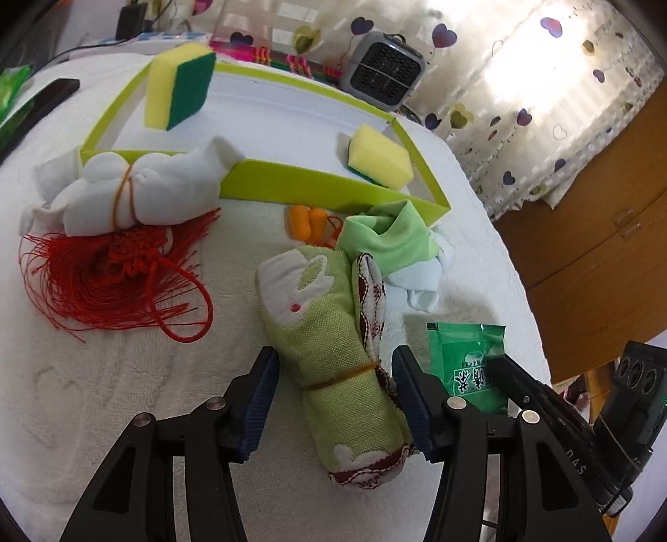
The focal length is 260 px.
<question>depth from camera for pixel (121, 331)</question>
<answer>90 mm</answer>
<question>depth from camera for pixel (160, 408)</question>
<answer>84 mm</answer>
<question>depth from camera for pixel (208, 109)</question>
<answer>177 mm</answer>
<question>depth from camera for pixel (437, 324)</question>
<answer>156 mm</answer>
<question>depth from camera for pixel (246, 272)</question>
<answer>137 mm</answer>
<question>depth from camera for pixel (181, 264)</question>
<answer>119 mm</answer>
